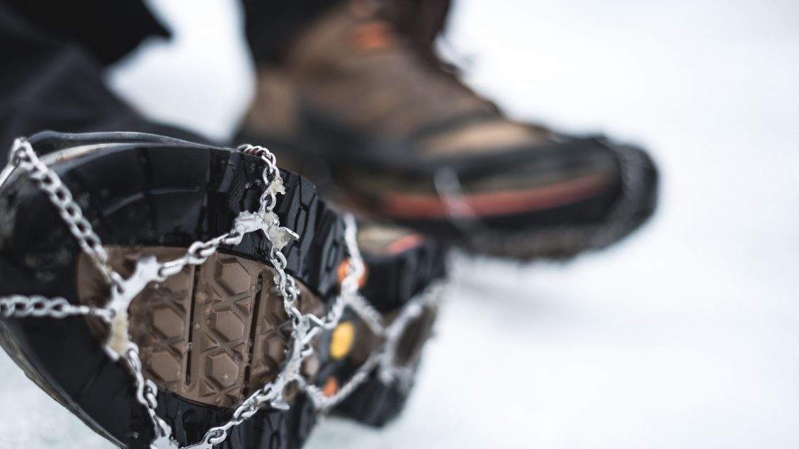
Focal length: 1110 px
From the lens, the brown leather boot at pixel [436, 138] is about 68.3cm away.
